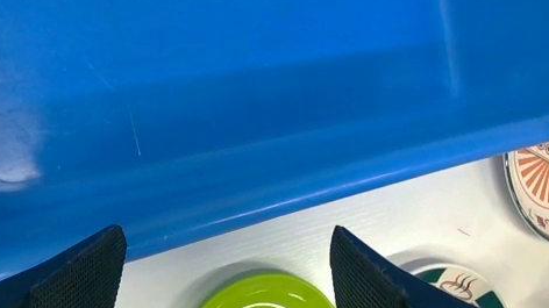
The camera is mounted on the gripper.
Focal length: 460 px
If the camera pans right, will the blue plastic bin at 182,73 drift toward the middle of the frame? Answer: no
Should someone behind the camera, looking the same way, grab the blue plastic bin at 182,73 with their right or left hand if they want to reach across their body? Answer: right
